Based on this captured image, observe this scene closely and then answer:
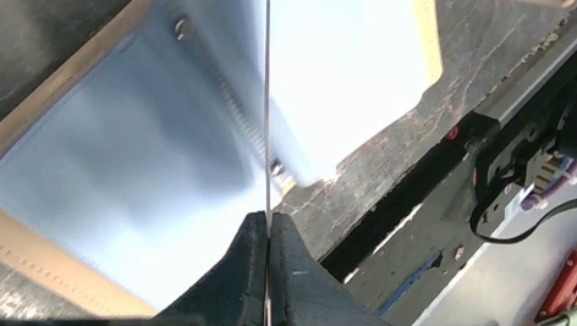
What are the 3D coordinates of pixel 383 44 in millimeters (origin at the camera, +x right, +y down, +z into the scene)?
(34, -43, 192)

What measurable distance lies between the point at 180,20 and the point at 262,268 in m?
0.072

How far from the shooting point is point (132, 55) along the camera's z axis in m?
0.137

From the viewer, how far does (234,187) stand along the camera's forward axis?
181 millimetres

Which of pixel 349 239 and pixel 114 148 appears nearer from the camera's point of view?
pixel 114 148

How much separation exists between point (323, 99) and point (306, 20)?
3.2 cm

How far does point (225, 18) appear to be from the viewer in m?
0.145

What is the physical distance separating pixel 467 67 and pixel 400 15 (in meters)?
0.103

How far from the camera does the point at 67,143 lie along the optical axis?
13.7 centimetres

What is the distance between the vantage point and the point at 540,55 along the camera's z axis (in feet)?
1.111

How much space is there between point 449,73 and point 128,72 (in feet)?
0.590

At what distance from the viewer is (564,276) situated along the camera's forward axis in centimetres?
64.2

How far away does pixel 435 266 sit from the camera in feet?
1.160

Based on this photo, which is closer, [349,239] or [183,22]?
[183,22]

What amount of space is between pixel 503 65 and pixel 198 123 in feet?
0.701

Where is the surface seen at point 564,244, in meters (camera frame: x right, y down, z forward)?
(0.307, 0.091, 0.595)

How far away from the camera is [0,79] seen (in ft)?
0.410

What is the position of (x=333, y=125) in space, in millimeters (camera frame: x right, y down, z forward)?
(16, -14, 197)

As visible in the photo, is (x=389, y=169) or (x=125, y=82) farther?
(x=389, y=169)

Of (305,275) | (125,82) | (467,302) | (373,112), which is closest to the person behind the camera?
(305,275)

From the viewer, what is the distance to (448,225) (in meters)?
0.347

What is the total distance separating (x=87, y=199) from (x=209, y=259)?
0.056 meters

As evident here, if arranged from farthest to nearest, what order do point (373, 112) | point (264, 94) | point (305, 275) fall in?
1. point (373, 112)
2. point (264, 94)
3. point (305, 275)
